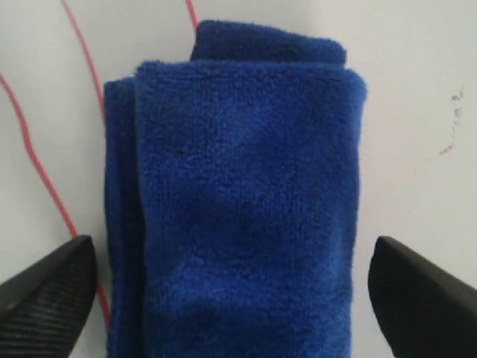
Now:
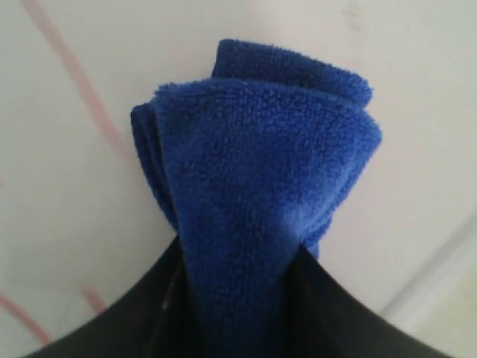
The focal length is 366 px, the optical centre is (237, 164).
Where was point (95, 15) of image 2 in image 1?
hidden
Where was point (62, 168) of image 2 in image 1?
hidden
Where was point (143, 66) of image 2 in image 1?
hidden
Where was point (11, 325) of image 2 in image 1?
hidden
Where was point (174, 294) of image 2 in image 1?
on the gripper
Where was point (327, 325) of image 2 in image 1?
on the gripper
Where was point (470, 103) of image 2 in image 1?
out of view
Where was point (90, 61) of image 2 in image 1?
hidden
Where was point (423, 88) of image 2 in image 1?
out of view
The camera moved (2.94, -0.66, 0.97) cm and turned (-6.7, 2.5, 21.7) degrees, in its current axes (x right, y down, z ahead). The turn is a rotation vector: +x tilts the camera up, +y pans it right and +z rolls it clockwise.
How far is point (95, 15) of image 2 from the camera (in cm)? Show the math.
Match in image 1: hidden, so can't triangulate
Estimated depth ≈ 12.5 cm
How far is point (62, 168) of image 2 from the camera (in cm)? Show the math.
Match in image 1: hidden, so can't triangulate
Estimated depth ≈ 12.5 cm
